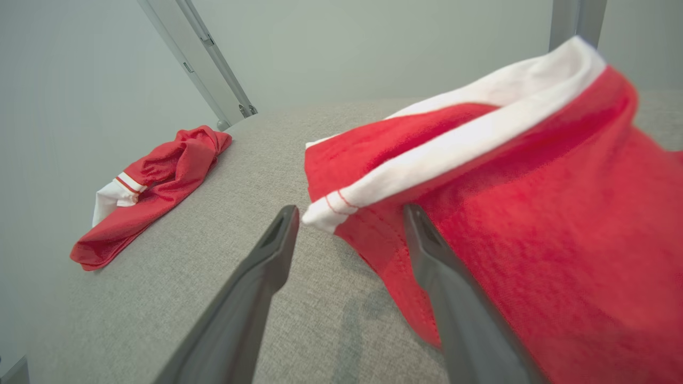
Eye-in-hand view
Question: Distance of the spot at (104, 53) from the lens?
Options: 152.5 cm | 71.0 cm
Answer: 71.0 cm

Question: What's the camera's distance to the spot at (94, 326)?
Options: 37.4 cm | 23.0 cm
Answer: 23.0 cm

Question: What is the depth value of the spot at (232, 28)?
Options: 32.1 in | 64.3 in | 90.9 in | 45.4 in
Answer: 32.1 in

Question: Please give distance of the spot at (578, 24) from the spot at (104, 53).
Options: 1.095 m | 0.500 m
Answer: 1.095 m

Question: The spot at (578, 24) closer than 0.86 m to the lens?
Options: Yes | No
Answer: Yes

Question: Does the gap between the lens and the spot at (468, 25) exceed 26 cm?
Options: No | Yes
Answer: Yes

